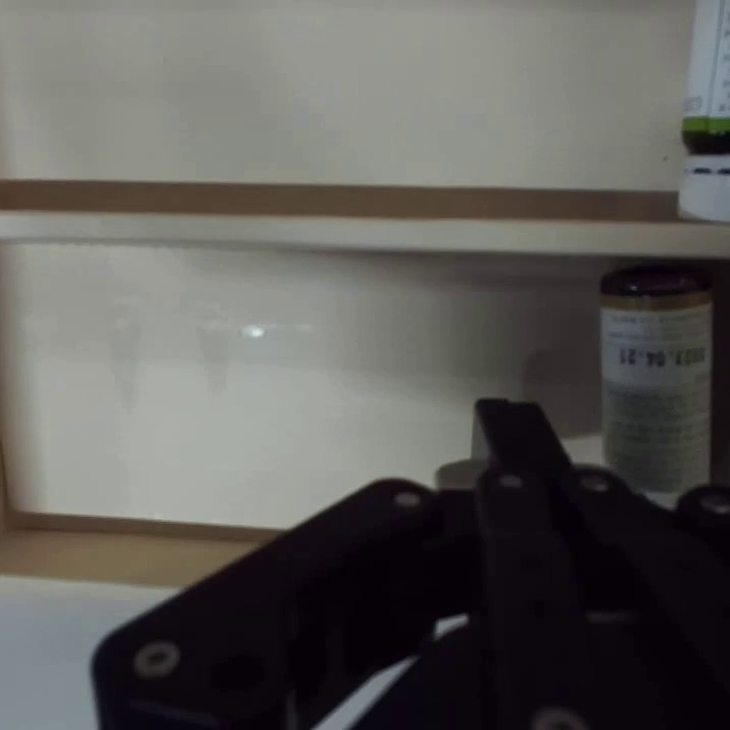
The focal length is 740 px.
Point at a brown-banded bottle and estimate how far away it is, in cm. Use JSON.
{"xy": [656, 390], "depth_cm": 16.8}
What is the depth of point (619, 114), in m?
0.171
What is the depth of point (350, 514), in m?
0.116
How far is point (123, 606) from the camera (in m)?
0.220
